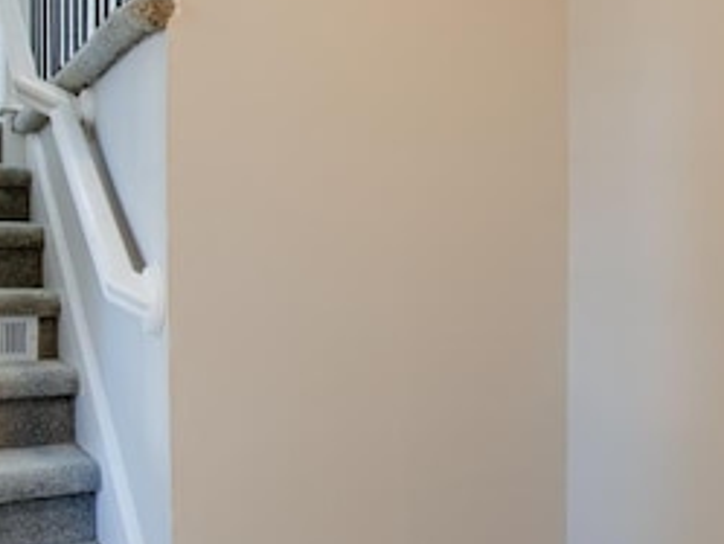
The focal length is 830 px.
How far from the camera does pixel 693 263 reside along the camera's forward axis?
168 cm

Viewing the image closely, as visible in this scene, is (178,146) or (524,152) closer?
(178,146)

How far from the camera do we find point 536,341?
2.00 m

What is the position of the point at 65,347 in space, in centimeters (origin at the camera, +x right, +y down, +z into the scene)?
(-78, 20, 234)

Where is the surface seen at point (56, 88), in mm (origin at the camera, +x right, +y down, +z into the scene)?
(-757, -465, 2206)

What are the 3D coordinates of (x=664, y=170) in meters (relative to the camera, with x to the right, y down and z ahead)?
(0.67, -0.23, 1.75)

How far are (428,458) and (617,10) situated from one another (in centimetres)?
112

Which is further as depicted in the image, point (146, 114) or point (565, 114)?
point (565, 114)

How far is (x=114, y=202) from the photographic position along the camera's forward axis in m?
1.96

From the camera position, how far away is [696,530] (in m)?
1.68

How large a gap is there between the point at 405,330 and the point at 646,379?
56 centimetres

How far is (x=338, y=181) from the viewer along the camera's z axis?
5.74 ft

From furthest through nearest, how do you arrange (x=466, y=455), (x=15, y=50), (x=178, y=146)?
1. (x=15, y=50)
2. (x=466, y=455)
3. (x=178, y=146)

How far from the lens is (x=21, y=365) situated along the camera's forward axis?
2.29 metres

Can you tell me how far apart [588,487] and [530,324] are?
1.39 ft

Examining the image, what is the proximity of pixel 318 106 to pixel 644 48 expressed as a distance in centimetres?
75

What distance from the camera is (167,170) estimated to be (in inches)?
62.4

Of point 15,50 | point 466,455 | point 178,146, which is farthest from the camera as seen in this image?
point 15,50

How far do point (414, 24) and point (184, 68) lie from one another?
529mm

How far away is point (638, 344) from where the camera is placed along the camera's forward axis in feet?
5.99

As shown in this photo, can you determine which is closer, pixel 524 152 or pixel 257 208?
pixel 257 208

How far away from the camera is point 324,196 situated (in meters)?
1.73

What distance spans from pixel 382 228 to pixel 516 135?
433mm
